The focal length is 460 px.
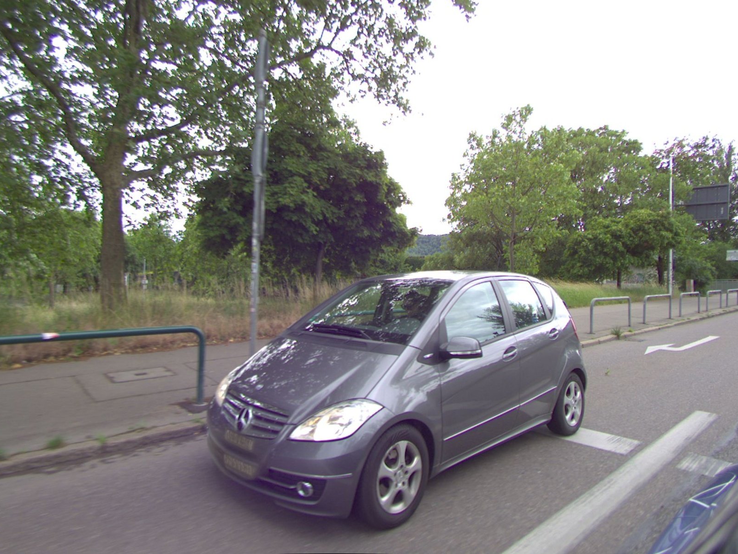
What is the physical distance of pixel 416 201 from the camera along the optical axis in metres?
11.4

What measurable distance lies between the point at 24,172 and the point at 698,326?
2360cm

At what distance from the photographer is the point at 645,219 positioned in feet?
88.2

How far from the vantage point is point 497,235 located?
116 ft

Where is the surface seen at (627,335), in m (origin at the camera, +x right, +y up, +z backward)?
(6.61, -1.44, -12.34)

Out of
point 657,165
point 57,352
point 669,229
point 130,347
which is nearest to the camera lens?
point 57,352

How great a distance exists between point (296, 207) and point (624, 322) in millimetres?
11037

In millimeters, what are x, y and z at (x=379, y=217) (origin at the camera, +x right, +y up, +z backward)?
(265, 1494, -11921)

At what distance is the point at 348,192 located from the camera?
412 inches

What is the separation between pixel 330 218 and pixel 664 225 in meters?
23.9

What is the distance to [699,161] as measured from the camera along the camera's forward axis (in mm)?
38147

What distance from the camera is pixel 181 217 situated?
47.5ft

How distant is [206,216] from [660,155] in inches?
1595

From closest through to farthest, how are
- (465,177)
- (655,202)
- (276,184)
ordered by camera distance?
(276,184) → (465,177) → (655,202)

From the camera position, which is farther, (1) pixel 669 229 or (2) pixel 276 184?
(1) pixel 669 229

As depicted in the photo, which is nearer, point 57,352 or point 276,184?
point 57,352

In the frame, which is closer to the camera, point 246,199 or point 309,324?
point 309,324

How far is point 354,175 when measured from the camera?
10160 millimetres

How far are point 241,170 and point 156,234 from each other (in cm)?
670

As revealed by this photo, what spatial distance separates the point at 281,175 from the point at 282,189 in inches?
22.4

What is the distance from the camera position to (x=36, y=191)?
1381 centimetres

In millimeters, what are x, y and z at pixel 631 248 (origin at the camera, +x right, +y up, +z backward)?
(15842, 1708, -28975)

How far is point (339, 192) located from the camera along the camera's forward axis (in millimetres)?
10619
